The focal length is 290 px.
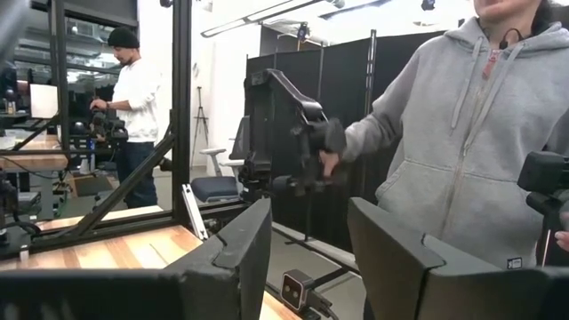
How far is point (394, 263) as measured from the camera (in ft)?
0.238

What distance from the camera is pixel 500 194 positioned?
0.490 m

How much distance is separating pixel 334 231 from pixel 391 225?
95.04 inches

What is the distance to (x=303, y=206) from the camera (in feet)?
8.662

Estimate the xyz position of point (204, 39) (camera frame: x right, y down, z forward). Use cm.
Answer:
(-129.1, -192.9, 448.5)

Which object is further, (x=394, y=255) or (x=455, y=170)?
(x=455, y=170)

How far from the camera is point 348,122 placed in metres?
2.145

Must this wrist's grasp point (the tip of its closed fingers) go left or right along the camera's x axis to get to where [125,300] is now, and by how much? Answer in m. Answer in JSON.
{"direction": "left", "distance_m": 0.030}

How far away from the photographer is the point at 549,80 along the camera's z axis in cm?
46.7

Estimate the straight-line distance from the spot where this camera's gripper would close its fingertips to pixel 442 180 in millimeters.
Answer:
521

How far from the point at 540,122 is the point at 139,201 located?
104.02 inches

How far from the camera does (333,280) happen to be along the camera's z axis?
207.5 cm

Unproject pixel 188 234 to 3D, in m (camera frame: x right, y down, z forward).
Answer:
(-0.236, 0.173, 0.694)

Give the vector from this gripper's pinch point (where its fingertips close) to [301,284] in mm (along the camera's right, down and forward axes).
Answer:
(13, 164, 323)

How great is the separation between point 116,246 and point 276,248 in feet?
6.611

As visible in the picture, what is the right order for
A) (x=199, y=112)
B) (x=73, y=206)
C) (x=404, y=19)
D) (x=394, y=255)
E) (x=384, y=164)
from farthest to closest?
(x=199, y=112)
(x=404, y=19)
(x=73, y=206)
(x=384, y=164)
(x=394, y=255)

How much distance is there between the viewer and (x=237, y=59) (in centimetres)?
444.6

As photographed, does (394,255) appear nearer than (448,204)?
Yes

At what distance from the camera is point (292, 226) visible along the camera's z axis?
2.763 metres

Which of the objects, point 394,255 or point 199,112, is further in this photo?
point 199,112

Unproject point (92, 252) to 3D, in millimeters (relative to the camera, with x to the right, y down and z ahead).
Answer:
(-392, 180, 575)

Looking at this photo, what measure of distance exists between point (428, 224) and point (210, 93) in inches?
178.82

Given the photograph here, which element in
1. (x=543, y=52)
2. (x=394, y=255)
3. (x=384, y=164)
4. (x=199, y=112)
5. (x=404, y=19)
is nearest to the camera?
(x=394, y=255)

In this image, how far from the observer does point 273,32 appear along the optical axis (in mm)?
4777

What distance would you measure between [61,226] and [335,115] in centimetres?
187.3

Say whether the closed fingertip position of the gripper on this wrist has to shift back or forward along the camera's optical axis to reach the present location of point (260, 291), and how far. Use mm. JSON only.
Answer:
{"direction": "back", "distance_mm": 26}

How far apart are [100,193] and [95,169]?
0.277 meters
